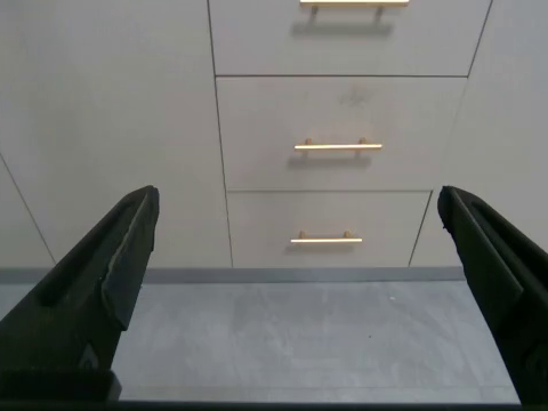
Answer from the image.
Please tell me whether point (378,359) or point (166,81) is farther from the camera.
point (378,359)

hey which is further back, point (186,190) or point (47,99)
point (186,190)

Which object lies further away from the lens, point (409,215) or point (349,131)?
point (409,215)

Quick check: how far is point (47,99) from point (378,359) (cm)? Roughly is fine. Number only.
78

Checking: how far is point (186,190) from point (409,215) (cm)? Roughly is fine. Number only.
43

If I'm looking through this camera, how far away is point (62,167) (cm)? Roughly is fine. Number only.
67

